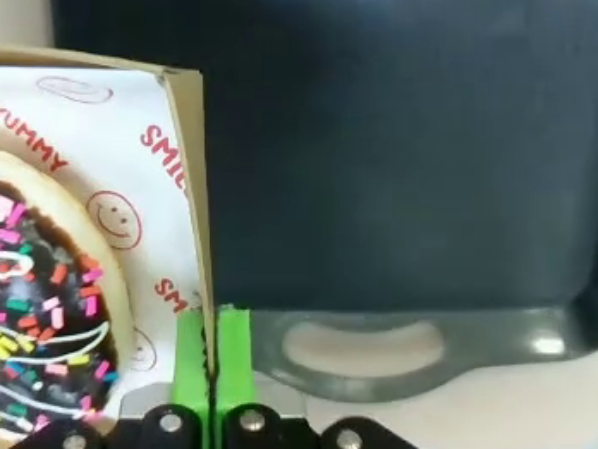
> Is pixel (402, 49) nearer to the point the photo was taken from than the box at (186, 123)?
No
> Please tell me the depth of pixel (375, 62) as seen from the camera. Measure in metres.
Approximately 0.266 metres
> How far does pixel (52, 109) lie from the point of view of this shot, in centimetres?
Approximately 12.4 centimetres
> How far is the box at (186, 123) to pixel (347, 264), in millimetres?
Approximately 191 millimetres
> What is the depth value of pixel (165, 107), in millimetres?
Approximately 124 millimetres
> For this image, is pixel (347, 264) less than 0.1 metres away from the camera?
No
